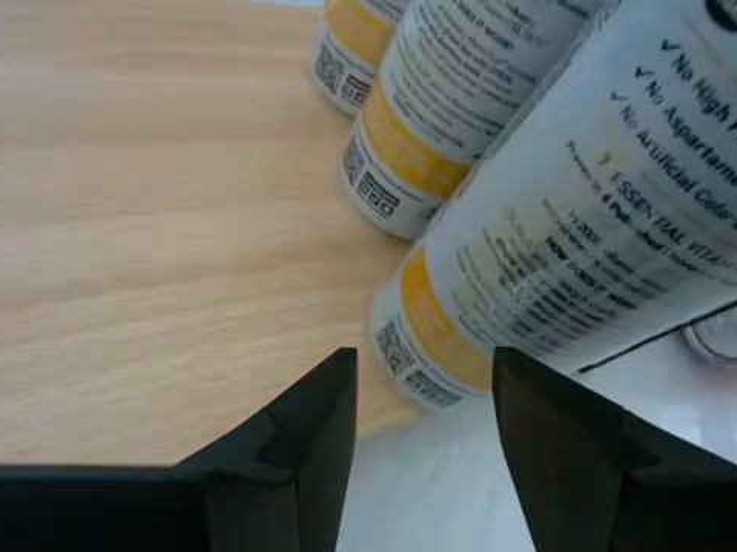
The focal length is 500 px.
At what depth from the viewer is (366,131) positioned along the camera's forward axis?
6.48 inches

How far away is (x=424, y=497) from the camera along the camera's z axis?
0.190 meters

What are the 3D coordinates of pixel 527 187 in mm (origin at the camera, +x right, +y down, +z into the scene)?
(32, -18, 99)

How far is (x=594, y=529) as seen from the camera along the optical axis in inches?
2.53

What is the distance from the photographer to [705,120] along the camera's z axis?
70 millimetres

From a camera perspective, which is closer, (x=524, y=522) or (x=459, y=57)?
(x=459, y=57)

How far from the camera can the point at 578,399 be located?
77 mm

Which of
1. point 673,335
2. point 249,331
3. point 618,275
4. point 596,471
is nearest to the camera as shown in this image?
point 596,471

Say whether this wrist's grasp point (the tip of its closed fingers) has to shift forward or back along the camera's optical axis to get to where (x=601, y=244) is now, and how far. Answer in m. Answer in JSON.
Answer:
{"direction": "back", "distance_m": 0.019}

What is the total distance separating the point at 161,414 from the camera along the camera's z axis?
125mm

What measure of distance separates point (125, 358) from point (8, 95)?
0.312 ft

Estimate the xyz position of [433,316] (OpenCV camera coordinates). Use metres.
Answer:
(0.017, 0.011, 0.130)

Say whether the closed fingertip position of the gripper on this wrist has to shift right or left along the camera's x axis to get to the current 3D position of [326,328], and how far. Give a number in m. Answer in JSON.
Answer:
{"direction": "left", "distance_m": 0.025}

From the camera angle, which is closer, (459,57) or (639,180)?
(639,180)

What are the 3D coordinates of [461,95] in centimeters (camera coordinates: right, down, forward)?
(2.4, -4.7, 12.9)

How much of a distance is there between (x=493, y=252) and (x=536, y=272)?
0.43 inches

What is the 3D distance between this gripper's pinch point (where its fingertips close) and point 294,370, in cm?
4.9

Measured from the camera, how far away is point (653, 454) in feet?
0.197

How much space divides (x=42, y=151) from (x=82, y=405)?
0.265 ft

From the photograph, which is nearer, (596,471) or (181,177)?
(596,471)

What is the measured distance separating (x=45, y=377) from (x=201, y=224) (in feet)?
0.200

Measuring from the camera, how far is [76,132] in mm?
158

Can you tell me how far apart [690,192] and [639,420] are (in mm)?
36

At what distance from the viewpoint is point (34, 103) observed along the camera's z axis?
0.157 meters

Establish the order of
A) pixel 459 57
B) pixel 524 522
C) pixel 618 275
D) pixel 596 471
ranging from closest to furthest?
pixel 596 471 → pixel 618 275 → pixel 459 57 → pixel 524 522

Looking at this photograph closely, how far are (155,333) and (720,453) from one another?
28.5 centimetres

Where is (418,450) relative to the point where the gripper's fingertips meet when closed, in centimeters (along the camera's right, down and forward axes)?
(0.8, 5.0, 9.0)
